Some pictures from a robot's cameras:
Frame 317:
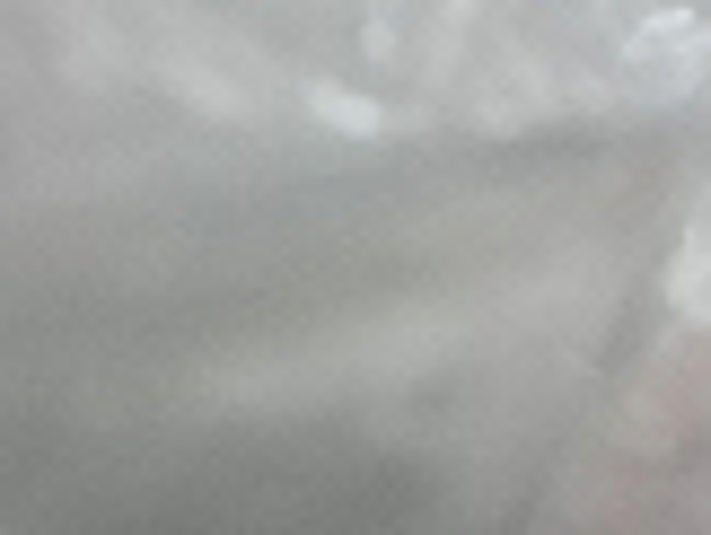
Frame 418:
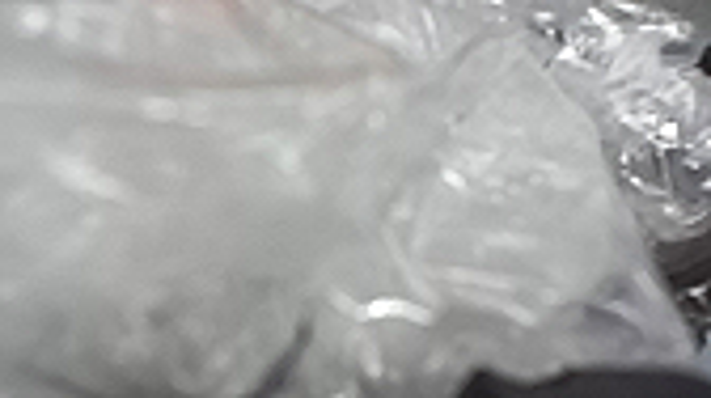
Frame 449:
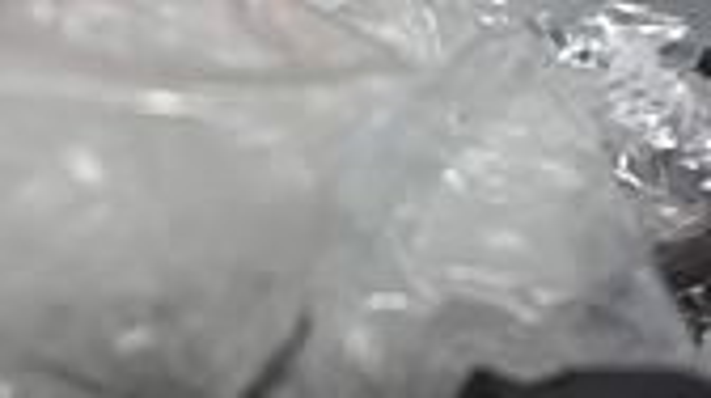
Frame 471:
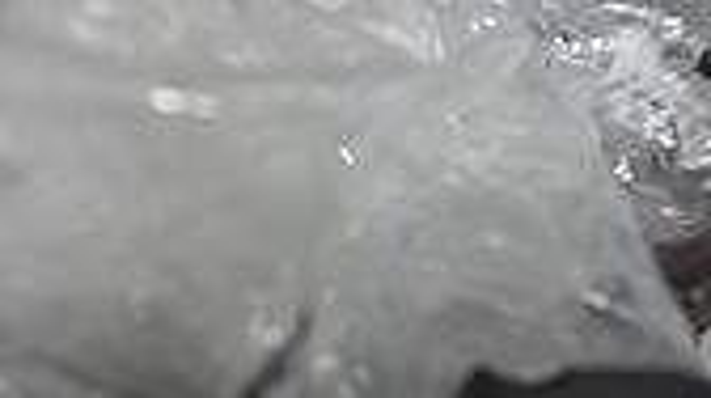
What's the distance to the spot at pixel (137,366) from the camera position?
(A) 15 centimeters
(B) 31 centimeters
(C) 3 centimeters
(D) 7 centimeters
(A) 15 centimeters
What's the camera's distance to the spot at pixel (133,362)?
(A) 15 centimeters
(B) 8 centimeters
(A) 15 centimeters
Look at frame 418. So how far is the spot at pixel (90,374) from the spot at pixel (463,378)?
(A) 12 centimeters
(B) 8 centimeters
(A) 12 centimeters
